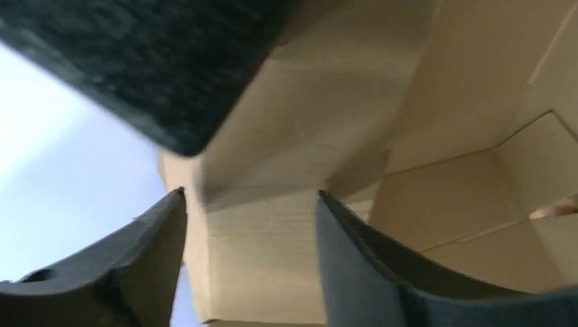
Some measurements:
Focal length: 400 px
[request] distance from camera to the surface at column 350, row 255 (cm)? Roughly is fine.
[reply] 10 cm.
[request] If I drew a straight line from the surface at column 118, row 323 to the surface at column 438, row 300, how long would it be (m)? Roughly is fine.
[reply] 0.05 m.
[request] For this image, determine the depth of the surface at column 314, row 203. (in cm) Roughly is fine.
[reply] 16 cm.
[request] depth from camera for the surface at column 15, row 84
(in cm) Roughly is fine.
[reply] 46 cm.
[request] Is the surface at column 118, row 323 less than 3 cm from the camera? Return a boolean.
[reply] False
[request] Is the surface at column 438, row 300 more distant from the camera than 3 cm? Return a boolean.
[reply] True
